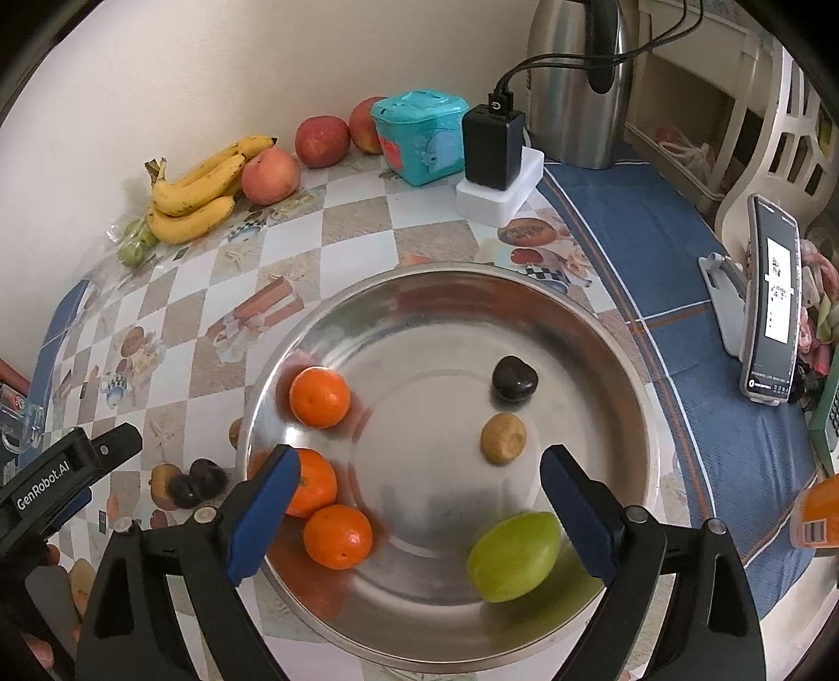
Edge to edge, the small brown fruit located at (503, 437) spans three centimetres.
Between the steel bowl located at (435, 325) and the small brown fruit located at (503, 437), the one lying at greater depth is the steel bowl.
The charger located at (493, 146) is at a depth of twenty centimetres.
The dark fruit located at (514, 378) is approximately three centimetres in width.
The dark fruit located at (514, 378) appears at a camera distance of eighteen centimetres.
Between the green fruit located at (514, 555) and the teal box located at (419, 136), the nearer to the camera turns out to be the green fruit.
